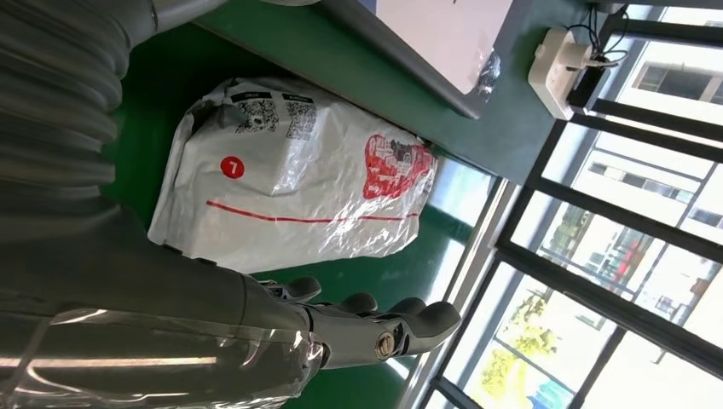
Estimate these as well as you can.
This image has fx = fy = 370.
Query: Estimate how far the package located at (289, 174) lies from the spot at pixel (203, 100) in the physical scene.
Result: Around 9.7 cm
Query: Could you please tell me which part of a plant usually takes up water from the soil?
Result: The roots usually take up water from the soil.
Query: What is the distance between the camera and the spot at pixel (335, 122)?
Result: Around 36.1 cm
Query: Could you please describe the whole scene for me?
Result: A white plastic parcel with red printing and black square codes lies on a green surface, with a dark robotic arm and hand reaching in beside it. A white power strip with cables sits near large dark-framed windows, and bright buildings can be seen outside.
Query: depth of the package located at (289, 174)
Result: Around 35.0 cm
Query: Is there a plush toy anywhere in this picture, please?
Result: No, there isn't.
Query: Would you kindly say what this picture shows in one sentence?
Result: It shows a dark robotic hand next to a white plastic mailing bag on a green surface, close to some windows.
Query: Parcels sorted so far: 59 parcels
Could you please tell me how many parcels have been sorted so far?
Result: 59 parcels
